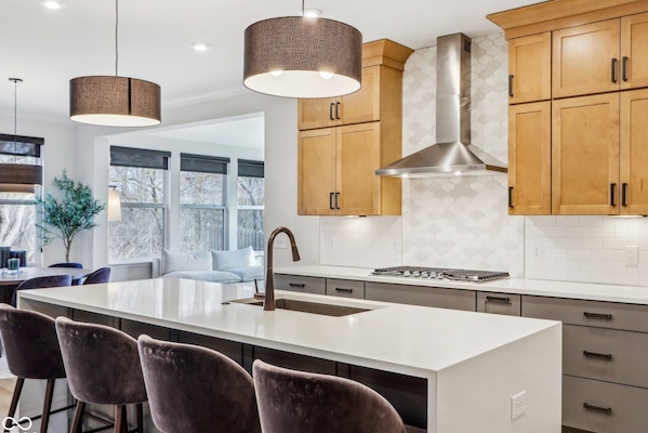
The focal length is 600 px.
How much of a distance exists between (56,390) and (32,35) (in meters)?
2.64

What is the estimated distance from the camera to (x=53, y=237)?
804 cm

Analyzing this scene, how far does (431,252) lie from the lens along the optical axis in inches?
188

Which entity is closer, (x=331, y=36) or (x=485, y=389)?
(x=485, y=389)

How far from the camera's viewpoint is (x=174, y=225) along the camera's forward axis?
30.1ft

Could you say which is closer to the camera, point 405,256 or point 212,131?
point 405,256

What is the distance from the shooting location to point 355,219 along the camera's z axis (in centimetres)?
530

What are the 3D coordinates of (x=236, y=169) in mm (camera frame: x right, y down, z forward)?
(-1486, -799, 10133)

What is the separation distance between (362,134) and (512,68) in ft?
4.22

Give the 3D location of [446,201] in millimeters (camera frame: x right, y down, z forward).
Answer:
(961, -115, 4665)

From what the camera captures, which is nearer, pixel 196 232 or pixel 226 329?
pixel 226 329

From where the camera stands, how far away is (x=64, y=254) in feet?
26.8

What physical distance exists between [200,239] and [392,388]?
7.81m

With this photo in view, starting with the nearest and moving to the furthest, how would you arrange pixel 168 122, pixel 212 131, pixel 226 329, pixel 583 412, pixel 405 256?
1. pixel 226 329
2. pixel 583 412
3. pixel 405 256
4. pixel 168 122
5. pixel 212 131

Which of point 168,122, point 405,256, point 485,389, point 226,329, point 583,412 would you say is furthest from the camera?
point 168,122

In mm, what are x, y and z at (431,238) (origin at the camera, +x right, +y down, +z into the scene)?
(859, 178, 4765)

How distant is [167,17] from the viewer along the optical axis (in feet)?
13.4

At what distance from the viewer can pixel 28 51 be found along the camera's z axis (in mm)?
4932

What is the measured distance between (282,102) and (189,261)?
3.87 m

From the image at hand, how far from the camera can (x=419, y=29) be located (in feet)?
14.2

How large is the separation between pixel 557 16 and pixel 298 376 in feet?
10.2

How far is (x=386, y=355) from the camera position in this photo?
5.67 feet

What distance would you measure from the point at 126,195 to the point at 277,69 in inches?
280
